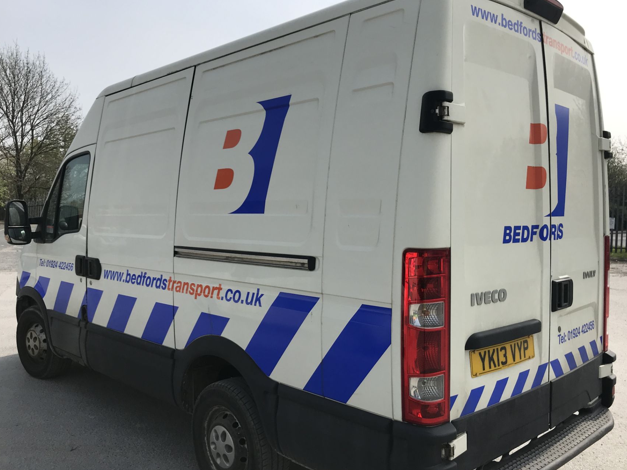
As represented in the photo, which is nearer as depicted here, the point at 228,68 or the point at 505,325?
the point at 505,325

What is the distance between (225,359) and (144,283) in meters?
0.98

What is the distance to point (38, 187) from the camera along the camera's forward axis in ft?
102

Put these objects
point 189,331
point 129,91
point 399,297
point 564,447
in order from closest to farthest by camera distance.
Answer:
point 399,297, point 564,447, point 189,331, point 129,91

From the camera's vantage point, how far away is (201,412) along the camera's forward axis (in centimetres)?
312

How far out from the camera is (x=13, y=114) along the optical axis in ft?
97.5

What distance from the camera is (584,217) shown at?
299 centimetres

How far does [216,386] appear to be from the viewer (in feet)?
9.86

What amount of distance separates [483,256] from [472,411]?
67 cm

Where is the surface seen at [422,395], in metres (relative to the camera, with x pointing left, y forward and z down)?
(-0.44, 2.12, 0.64)

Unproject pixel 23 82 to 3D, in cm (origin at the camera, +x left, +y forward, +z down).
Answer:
(1592, 2992, -838)

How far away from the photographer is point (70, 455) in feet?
11.8

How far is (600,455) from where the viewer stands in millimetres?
3541

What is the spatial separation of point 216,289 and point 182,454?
4.50 feet

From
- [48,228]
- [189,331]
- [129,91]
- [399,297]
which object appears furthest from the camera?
[48,228]

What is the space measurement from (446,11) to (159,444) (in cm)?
330

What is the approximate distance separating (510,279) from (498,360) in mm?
371

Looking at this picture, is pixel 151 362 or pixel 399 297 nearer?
pixel 399 297

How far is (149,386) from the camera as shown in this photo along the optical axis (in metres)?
3.53

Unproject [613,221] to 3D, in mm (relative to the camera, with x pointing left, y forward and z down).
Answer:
(-6242, 11036, -286)

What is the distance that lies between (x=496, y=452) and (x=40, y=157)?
107 ft

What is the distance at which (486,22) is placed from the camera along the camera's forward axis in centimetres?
233

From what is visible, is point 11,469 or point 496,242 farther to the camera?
point 11,469
